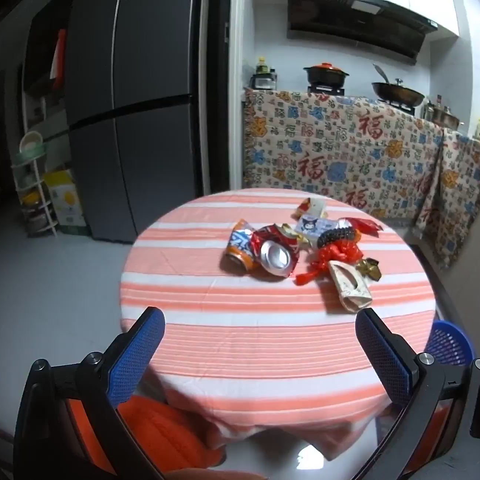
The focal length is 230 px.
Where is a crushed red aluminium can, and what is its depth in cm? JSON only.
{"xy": [276, 255], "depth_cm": 38.5}
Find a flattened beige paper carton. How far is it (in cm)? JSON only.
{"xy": [349, 288], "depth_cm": 32.9}
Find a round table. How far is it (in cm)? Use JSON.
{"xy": [246, 355], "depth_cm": 28.0}
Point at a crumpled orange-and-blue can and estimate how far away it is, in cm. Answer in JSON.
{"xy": [239, 247], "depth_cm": 39.2}
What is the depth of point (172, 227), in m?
0.537
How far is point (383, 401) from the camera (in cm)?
22.4
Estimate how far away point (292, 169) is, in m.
0.976
